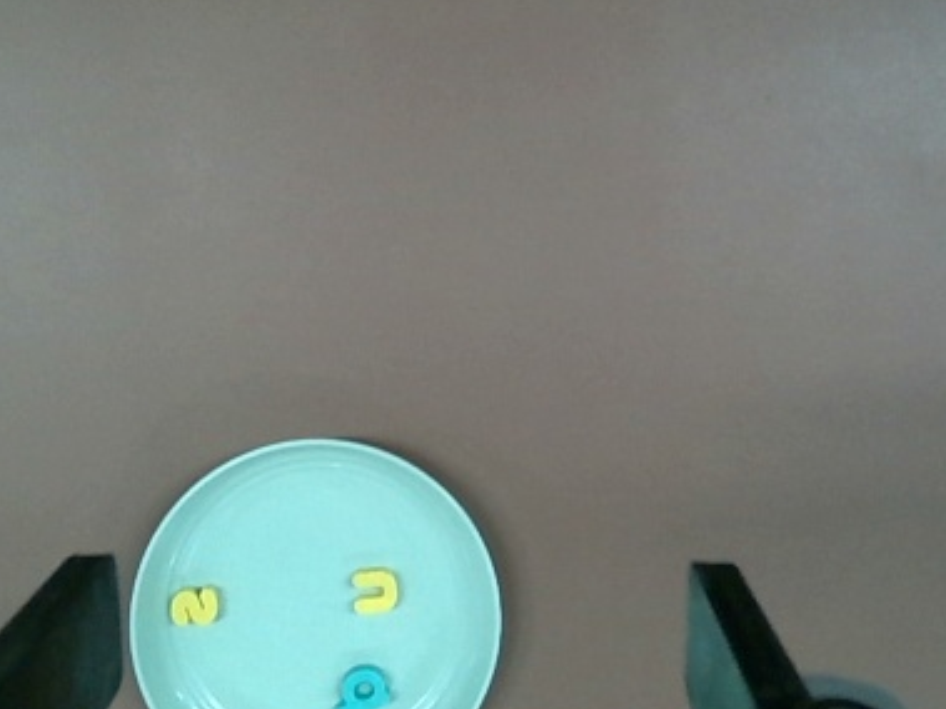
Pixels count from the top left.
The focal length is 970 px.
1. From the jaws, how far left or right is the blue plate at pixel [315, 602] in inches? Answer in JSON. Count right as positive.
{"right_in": -2.9}
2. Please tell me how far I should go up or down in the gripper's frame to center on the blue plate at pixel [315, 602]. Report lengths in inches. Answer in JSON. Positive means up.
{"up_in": -7.4}
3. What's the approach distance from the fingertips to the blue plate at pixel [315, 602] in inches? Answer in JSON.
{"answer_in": 13.9}
